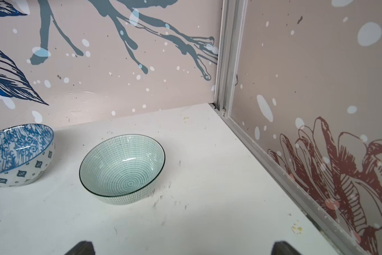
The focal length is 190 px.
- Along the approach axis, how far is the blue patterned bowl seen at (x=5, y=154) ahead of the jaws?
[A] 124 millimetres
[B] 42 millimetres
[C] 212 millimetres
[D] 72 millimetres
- C
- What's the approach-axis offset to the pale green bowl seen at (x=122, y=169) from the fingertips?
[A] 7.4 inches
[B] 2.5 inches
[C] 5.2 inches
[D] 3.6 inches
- A
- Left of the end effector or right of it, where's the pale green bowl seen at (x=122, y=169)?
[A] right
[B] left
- B
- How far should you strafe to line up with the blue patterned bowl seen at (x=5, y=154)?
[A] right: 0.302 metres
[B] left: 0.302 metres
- B
